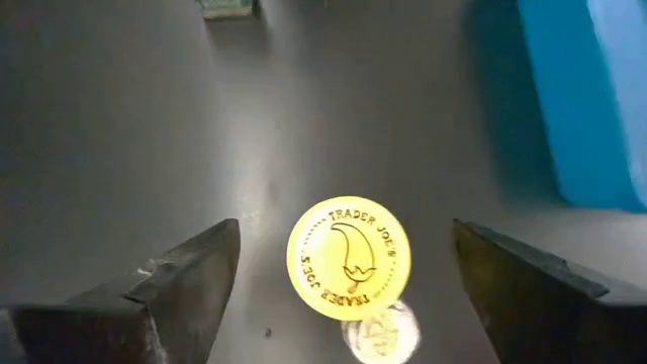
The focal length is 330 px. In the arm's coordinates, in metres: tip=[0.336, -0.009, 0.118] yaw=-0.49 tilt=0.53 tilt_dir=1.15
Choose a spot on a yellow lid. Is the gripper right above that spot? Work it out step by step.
Yellow lid: at (349, 254)
Spot straight below the gripper: (351, 237)
Offset right in the picture: about -0.001 m
Offset up in the picture: about -0.006 m
Picture right, in the arm's axes = (cos(yaw), sin(yaw)) = (cos(-0.49), sin(-0.49)) = (0.882, -0.471)
Picture up, in the arm's axes = (-sin(yaw), cos(yaw)) = (0.471, 0.882)
Move = offset right * picture right + offset up * picture up = -0.001 * (0.882, -0.471) + (-0.006) * (0.471, 0.882) = (-0.004, -0.005) m
Goal = tip + move = (0.336, -0.009) + (-0.004, -0.005) = (0.332, -0.014) m
Length of the move = sqrt((-0.004)^2 + (-0.005)^2) = 0.006 m
Lined up (within 0.02 m)? 0.006 < 0.02, so yes
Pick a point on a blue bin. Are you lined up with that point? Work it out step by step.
Blue bin: at (584, 34)
Spot straight below the gripper: (351, 237)
Offset right in the picture: about 0.145 m
Offset up in the picture: about 0.123 m
Picture right, in the arm's axes = (cos(yaw), sin(yaw)) = (cos(-0.49), sin(-0.49)) = (0.882, -0.471)
Picture up, in the arm's axes = (-sin(yaw), cos(yaw)) = (0.471, 0.882)
Move = offset right * picture right + offset up * picture up = 0.145 * (0.882, -0.471) + 0.123 * (0.471, 0.882) = (0.186, 0.040) m
Goal = tip + move = (0.336, -0.009) + (0.186, 0.040) = (0.522, 0.031) m
Length of the move = sqrt(0.186^2 + 0.040^2) = 0.190 m
Lined up (within 0.02 m)? 0.190 >= 0.02, so no
